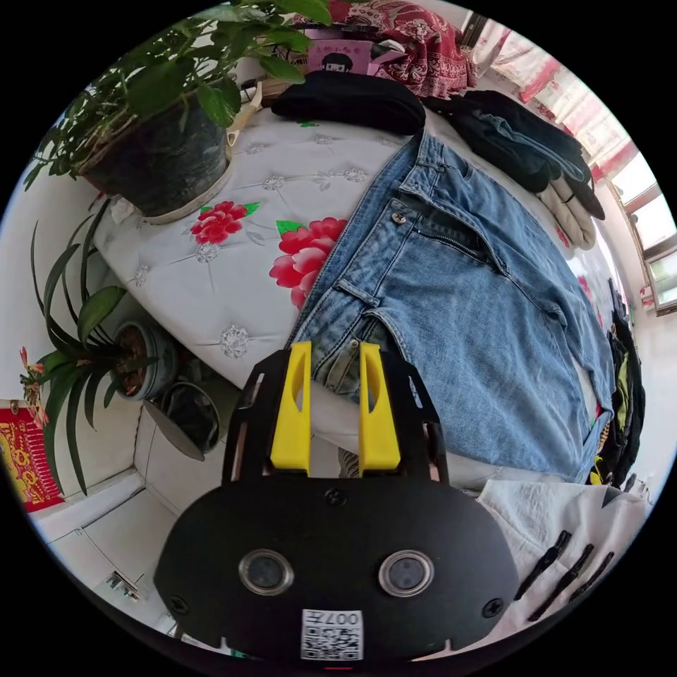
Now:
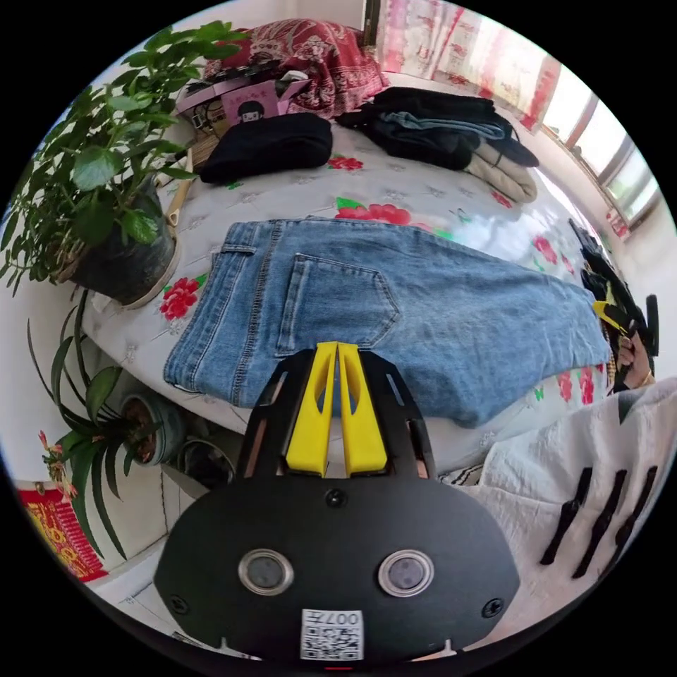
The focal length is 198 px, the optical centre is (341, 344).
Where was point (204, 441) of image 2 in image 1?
[194, 385]
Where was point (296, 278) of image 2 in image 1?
[374, 235]
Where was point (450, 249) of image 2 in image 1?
[519, 265]
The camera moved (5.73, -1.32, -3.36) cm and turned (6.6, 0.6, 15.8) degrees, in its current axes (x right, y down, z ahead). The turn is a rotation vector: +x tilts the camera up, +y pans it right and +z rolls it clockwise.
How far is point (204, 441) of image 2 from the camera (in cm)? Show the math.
Same point in image 1: (194, 385)
Lens distortion: too large to triangulate
Depth ≈ 60.6 cm
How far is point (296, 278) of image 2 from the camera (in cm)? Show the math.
Same point in image 1: (374, 235)
Lens distortion: too large to triangulate
Depth ≈ 22.8 cm
